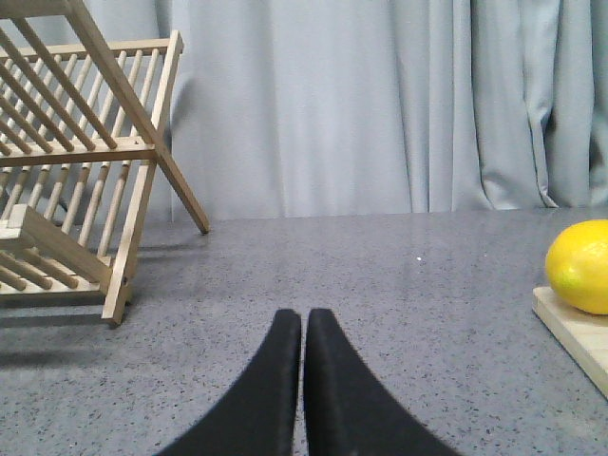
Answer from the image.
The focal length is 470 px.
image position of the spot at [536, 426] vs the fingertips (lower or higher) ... Lower
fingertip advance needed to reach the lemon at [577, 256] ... 190 mm
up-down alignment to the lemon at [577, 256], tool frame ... Down 71 mm
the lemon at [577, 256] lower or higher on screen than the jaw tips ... Higher
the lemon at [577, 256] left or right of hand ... Right
